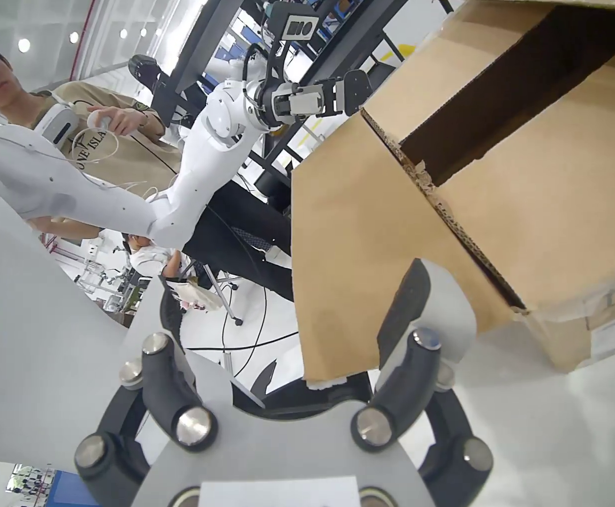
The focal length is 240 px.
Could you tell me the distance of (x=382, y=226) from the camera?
18.4 cm

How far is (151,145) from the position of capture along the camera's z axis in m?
0.82

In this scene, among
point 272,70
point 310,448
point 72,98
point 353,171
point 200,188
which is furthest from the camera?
point 72,98

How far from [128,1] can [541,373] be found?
19.985ft

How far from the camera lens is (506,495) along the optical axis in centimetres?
17.8

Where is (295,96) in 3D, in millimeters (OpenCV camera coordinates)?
(-19, -221, 331)

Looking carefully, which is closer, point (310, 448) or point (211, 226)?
point (310, 448)

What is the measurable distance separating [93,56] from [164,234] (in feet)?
17.90

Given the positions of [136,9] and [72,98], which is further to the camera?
[136,9]

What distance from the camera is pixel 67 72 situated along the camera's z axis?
3.46 m

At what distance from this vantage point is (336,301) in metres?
0.18

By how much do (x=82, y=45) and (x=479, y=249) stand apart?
236.31 inches

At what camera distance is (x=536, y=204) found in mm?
116

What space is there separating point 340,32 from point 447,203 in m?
0.93

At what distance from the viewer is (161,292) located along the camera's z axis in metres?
0.10

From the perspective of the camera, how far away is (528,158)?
0.411 ft

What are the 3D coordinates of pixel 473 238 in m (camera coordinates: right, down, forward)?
(0.091, -0.007, 0.135)

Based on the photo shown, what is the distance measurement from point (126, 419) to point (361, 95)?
379mm

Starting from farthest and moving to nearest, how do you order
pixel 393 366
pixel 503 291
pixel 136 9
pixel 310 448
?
pixel 136 9
pixel 503 291
pixel 393 366
pixel 310 448

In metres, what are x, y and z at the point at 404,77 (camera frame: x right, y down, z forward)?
(0.100, -0.182, 0.242)

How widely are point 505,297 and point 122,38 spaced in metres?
6.15

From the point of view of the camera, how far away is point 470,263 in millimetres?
131

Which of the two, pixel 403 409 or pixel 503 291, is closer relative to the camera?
pixel 403 409
